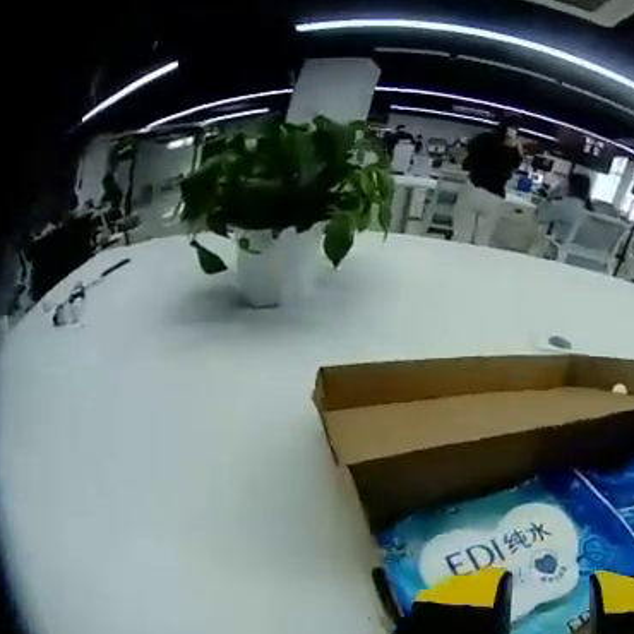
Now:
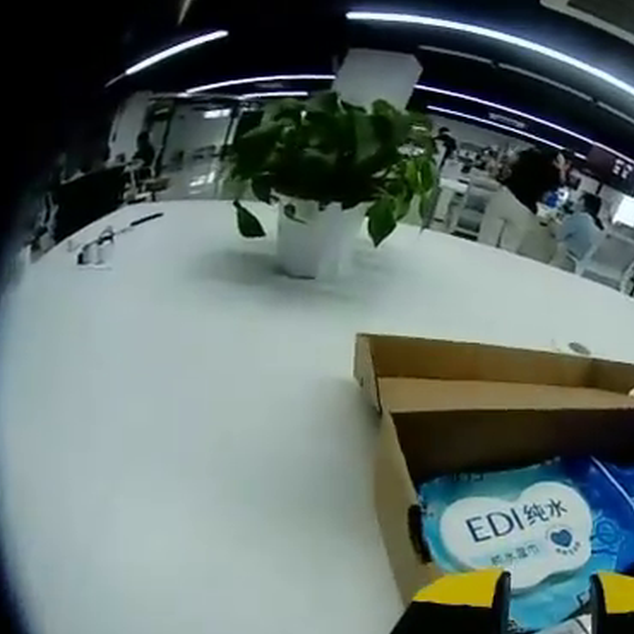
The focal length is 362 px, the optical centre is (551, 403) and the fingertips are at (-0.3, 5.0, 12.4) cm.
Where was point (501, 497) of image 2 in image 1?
[479, 528]
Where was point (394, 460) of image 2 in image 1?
[352, 514]
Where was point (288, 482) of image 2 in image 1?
[265, 529]
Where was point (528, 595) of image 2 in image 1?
[515, 627]
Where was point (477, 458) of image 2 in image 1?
[451, 487]
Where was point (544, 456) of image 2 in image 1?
[523, 476]
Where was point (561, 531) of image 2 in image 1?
[545, 557]
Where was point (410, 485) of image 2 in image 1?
[371, 542]
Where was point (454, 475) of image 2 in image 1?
[428, 510]
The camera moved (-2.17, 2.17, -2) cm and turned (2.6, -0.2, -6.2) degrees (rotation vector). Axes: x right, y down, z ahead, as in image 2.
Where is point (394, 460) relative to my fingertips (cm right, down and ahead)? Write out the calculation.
Match in image 1: (352, 514)
Lens distortion: too large to triangulate
Depth ≈ 16.2 cm
Right of the camera ≈ -7.6 cm
Down from the camera ≈ 2.7 cm
Offset = (right, down, depth) − fingertips = (-7.6, 2.7, 16.2) − (-0.3, 5.0, 12.4) = (-7.3, -2.3, 3.8) cm
If I closed now, would that point be between the fingertips? no
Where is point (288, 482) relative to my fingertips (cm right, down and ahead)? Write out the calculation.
Match in image 1: (265, 529)
Lens distortion: too large to triangulate
Depth ≈ 20.5 cm
Right of the camera ≈ -18.9 cm
Down from the camera ≈ 5.6 cm
Offset = (right, down, depth) − fingertips = (-18.9, 5.6, 20.5) − (-0.3, 5.0, 12.4) = (-18.6, 0.6, 8.1) cm
If I closed now, would that point be between the fingertips? no
